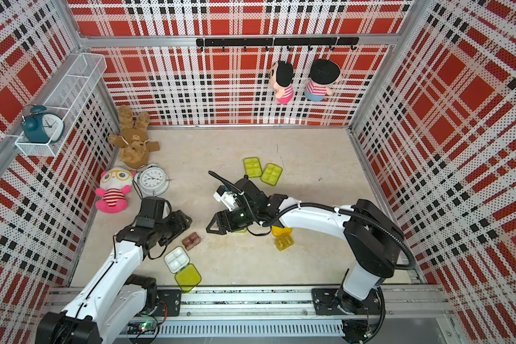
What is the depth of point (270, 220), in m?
0.631
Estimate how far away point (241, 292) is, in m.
0.781
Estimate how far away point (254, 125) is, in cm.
128.7
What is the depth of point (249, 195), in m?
0.670
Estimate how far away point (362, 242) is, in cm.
44.7
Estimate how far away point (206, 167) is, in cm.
108.6
